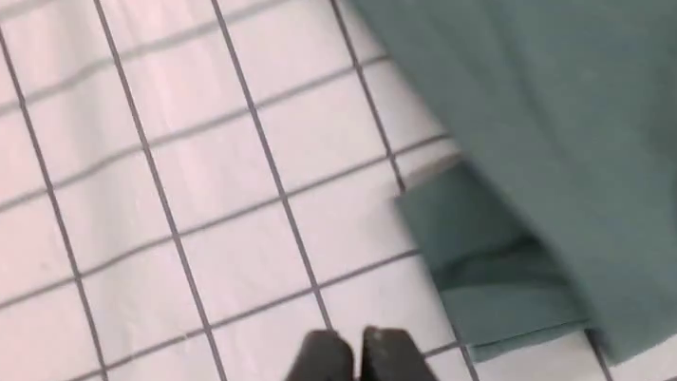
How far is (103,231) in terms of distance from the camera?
0.358 meters

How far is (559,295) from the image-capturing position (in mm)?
331

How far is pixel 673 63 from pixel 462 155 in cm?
8.9

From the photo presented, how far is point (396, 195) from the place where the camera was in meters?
0.346

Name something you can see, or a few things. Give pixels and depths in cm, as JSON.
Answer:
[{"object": "cuff", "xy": [496, 271], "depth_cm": 33.7}]

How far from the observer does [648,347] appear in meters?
0.322

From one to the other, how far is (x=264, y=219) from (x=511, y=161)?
0.102 metres

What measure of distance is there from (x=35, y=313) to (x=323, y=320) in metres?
0.121

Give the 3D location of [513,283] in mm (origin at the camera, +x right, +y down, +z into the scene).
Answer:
(68, 36, 335)

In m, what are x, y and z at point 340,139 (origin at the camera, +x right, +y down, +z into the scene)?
(0.001, -0.021, 0.352)

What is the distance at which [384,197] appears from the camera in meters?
0.347

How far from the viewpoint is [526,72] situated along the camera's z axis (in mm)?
344

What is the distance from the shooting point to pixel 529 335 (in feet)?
1.093

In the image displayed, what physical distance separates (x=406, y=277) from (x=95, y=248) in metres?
0.130

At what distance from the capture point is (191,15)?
14.36 inches
